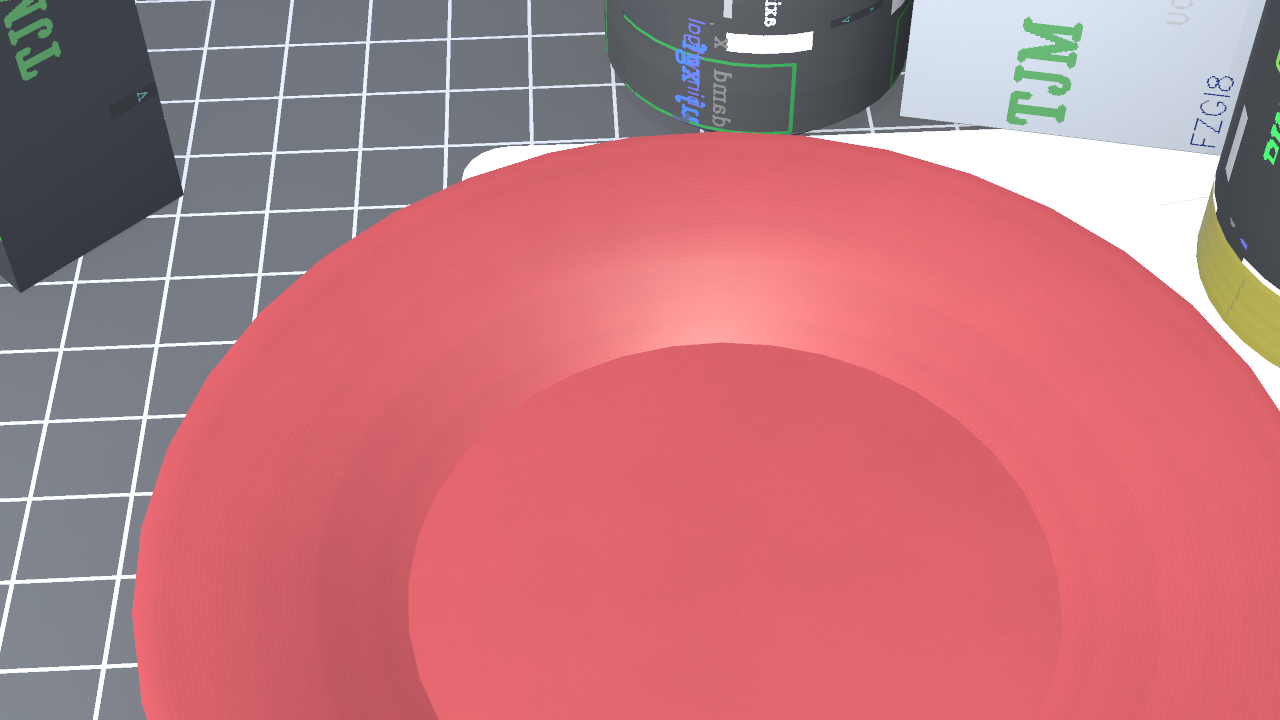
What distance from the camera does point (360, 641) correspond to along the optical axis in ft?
0.944

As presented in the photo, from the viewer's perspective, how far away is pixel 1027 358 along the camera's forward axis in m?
0.322

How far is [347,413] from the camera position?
31.3 cm

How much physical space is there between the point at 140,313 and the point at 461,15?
0.103 metres

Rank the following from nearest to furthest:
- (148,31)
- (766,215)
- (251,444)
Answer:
(251,444) → (766,215) → (148,31)

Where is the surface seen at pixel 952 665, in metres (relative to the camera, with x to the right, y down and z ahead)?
(0.048, 0.047, 0.288)

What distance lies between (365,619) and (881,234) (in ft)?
0.380

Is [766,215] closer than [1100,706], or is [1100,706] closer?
[1100,706]

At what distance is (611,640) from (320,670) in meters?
0.045

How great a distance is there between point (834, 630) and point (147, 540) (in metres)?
0.106

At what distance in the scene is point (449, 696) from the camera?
0.935 ft

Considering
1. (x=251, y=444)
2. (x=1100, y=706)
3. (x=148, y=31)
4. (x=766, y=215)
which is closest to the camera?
(x=1100, y=706)

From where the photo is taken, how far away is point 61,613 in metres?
0.301

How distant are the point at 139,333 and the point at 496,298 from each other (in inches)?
2.64

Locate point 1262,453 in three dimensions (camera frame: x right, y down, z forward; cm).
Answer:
(9.8, 1.5, 29.8)

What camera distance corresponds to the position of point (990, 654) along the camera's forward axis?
28.9cm

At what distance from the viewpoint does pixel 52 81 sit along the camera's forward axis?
32.8 cm

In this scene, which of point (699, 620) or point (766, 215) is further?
point (766, 215)

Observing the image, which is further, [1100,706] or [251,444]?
[251,444]

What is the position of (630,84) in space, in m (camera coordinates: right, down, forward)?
(-0.002, -0.055, 0.376)

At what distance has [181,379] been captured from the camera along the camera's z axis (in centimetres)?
33.5

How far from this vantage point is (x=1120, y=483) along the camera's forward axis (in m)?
0.304
